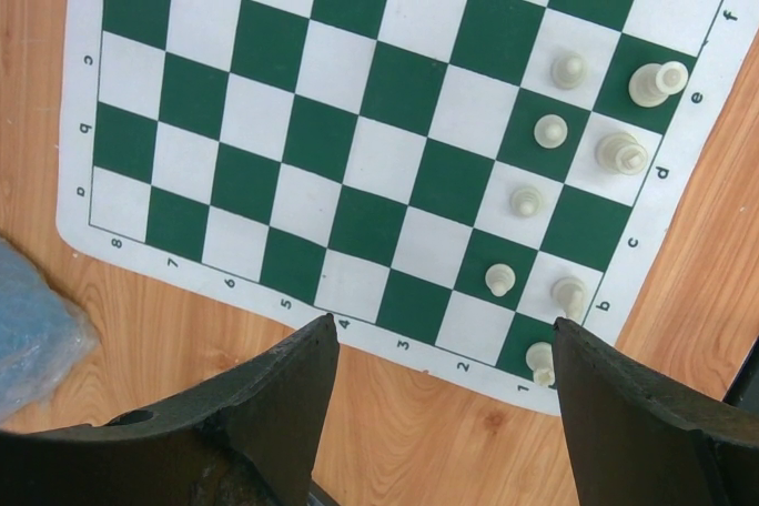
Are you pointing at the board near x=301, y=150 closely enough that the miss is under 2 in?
Nope
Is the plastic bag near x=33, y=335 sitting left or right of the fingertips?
I'm going with left.
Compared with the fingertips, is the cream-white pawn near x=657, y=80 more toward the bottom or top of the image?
The cream-white pawn near x=657, y=80 is closer to the top edge than the fingertips.
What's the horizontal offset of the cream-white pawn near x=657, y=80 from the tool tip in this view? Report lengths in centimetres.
Roughly 9.5 cm right.
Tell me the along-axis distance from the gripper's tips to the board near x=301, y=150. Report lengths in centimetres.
Roughly 13.2 cm ahead of the tips.
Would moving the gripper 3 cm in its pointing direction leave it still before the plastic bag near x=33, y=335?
Yep
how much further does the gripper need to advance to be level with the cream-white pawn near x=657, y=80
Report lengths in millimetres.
Estimated 123 mm.
